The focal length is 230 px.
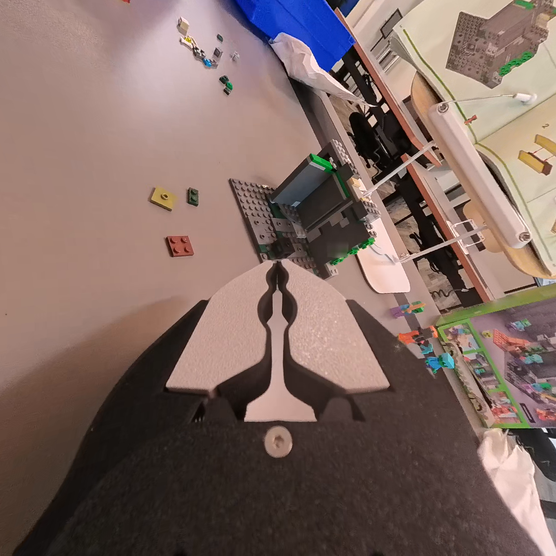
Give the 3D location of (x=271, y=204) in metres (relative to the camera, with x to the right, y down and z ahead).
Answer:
(-0.007, -0.083, 0.263)

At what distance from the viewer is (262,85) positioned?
0.40m

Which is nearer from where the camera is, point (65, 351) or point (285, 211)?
point (65, 351)

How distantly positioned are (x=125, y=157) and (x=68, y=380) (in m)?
0.16

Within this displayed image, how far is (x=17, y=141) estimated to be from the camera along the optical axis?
138mm

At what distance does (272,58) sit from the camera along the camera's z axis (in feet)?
1.59

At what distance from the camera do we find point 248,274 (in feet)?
0.37

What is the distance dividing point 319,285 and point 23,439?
0.14 metres

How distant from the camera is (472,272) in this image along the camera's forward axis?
4.225 ft

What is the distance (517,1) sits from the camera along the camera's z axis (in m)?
0.27

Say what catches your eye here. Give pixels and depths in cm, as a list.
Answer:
- lego box (499, 358): 38.9 cm
- blue bin (298, 27): 48.6 cm
- studded grey baseplate (249, 204): 24.4 cm
- open instruction booklet (493, 75): 28.1 cm

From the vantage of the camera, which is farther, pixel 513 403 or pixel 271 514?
pixel 513 403

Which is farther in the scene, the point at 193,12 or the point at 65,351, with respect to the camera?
the point at 193,12

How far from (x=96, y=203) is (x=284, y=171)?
237mm

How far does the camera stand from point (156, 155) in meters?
0.20

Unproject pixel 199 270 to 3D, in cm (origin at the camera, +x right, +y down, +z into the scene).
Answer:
(-6.1, -0.5, 18.0)

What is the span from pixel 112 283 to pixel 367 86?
218.1cm

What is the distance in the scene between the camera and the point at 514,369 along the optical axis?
0.38 metres
